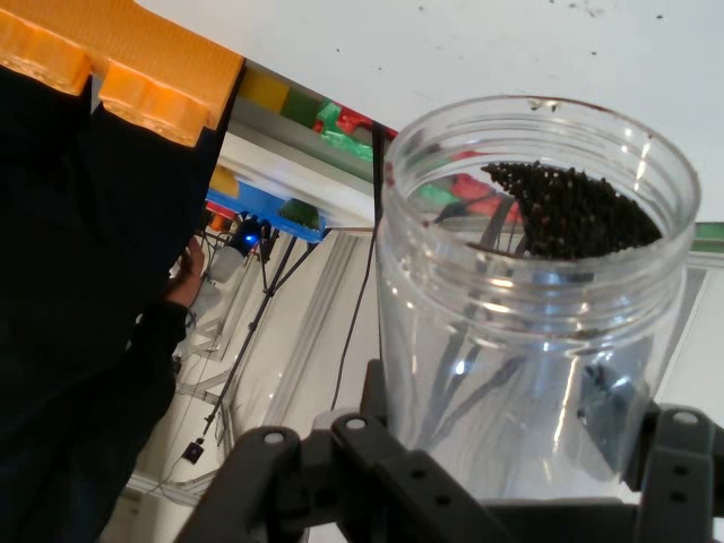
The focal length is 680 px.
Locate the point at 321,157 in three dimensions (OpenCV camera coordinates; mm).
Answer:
(-78, -223, 1323)

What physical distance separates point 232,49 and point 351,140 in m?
0.47

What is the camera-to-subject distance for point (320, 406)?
8.770ft

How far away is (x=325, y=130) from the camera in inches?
47.25

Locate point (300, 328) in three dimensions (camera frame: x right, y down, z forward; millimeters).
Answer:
(-295, 268, 3276)

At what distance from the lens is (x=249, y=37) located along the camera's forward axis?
0.68m

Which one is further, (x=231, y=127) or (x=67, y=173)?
(x=231, y=127)

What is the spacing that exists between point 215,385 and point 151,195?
416.9 cm

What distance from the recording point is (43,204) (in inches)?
34.17

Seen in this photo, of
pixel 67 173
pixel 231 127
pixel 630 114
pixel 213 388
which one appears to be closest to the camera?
pixel 630 114

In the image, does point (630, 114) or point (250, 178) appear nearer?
point (630, 114)

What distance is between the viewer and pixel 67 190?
2.890 ft

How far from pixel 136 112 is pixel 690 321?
0.75 m

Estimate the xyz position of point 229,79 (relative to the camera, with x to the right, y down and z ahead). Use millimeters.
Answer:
(-153, -222, 790)

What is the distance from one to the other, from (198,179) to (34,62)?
277 mm

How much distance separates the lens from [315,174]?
4.456 feet

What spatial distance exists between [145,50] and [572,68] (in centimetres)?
50.3

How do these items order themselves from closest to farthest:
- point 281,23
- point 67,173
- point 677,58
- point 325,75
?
point 677,58
point 281,23
point 325,75
point 67,173

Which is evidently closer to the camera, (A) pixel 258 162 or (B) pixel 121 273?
(B) pixel 121 273

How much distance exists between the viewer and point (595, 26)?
1.285 feet

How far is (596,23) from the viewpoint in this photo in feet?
1.27

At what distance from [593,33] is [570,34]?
1.6 centimetres

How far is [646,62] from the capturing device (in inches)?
16.08
